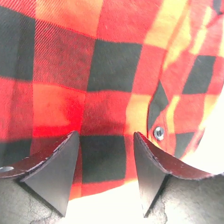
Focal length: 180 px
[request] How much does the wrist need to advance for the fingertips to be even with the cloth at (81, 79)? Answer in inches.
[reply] Roughly 1.3 inches.
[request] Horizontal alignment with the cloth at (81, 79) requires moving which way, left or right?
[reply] Left, judging by the image.
